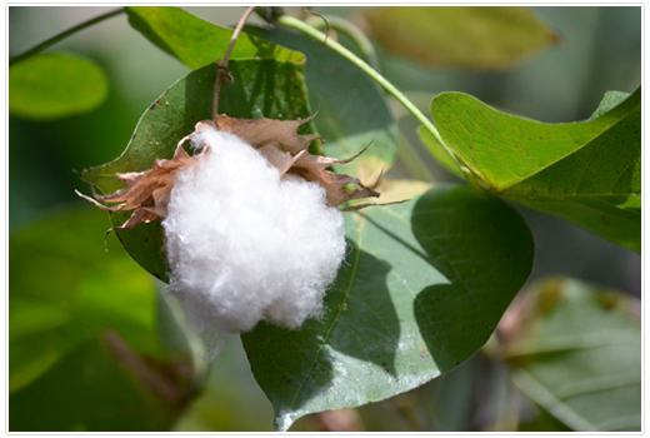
Question: How long is the brown dried husk (cm)? Number only.
Answer: 8.7

Question: I'm wondering how far the green leaf located at column 398, row 304 is from the brown dried husk located at column 253, row 133. Measure in cm. Number only.
Answer: 7.2

Question: Depth to the green leaf located at column 398, row 304, please. Measure in cm. Number only.
Answer: 27.9

